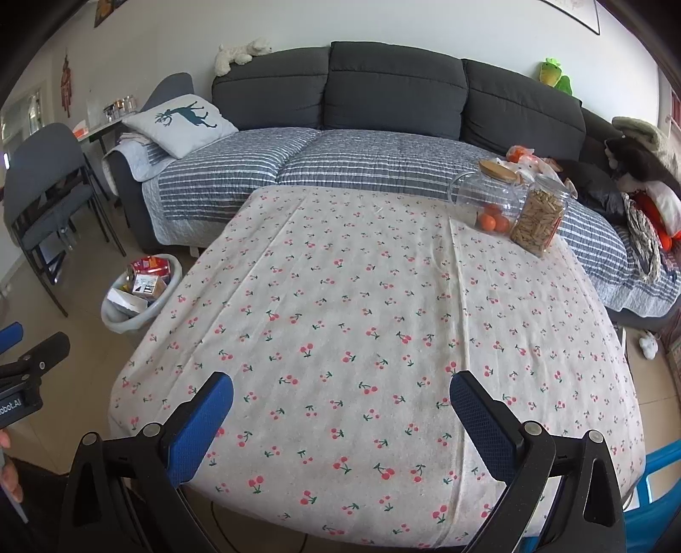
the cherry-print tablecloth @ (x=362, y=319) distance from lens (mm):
308
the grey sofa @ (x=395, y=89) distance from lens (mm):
763
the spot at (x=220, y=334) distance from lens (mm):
286
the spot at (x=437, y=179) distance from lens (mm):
534
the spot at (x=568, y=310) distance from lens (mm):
313
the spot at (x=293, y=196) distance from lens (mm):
532
